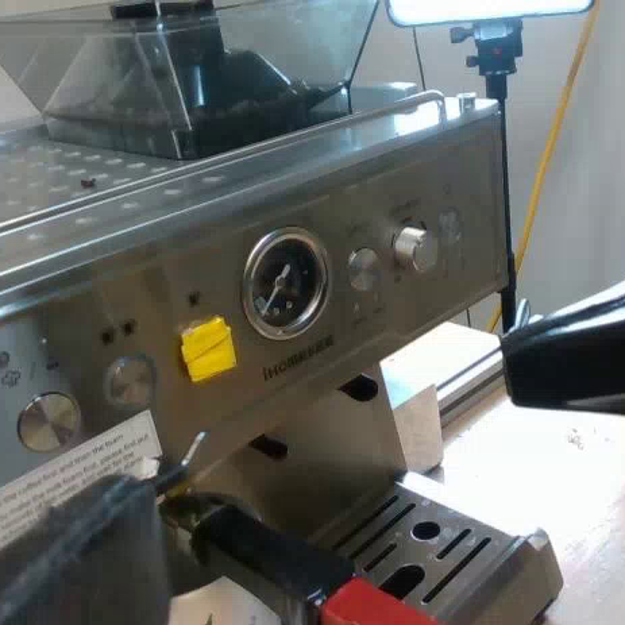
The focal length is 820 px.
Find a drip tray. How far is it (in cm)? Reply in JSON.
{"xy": [483, 579], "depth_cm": 48.8}
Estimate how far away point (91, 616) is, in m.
0.100
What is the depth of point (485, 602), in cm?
47.8
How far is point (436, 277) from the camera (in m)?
0.402
